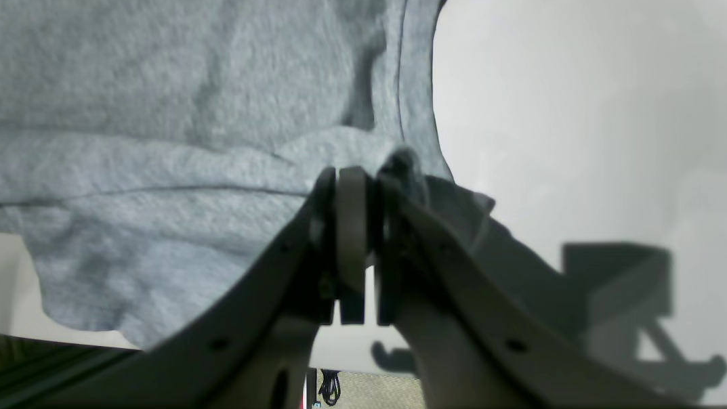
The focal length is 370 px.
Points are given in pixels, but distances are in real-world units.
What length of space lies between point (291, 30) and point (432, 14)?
0.242ft

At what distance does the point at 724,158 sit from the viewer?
0.554 ft

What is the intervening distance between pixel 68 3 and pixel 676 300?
38.5cm

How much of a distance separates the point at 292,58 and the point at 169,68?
7.4 centimetres

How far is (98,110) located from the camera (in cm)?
21.6

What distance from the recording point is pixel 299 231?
8.9 cm

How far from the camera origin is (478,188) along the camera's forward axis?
0.190 m

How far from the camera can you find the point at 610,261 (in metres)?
0.179

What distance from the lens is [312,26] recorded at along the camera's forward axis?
196mm

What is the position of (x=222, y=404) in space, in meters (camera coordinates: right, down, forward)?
(-0.019, 0.027, 0.049)

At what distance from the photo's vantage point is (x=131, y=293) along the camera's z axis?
0.213 metres

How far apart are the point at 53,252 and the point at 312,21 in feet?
0.638

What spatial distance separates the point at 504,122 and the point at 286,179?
0.112 metres

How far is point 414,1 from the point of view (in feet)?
0.629

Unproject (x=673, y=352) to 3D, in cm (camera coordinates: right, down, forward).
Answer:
(14.8, 7.1, 17.5)

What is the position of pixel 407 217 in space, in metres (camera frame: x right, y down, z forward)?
(0.011, 0.003, 0.095)

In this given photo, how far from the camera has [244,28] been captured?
0.206 m
